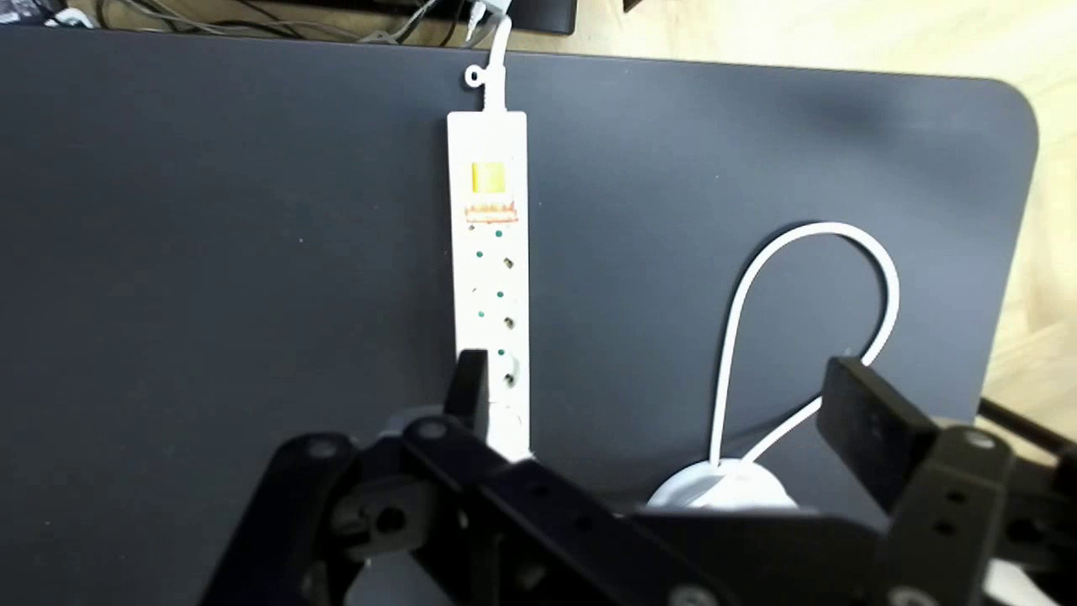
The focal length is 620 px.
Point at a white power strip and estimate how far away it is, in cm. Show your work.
Position in the image: (492, 285)
Edge pixels: (451, 241), (528, 239)
Apparent size = √((528 - 451)² + (241 - 239)²) = 77 px
Actual size ≈ 5.2 cm
Distance = focal length · actual size / apparent size = 620 · 5.2 / 77 = 41.9 cm
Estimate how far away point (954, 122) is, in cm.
46.3
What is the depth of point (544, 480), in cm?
9.4
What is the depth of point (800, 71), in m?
0.439
